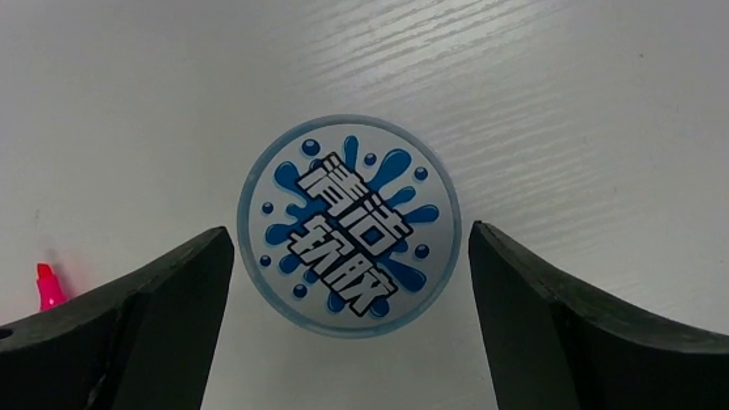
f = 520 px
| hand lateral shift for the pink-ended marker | 13 cm left |
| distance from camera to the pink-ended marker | 22 cm |
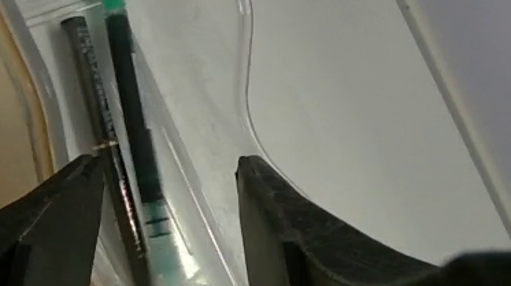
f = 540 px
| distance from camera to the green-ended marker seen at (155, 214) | 21 cm |
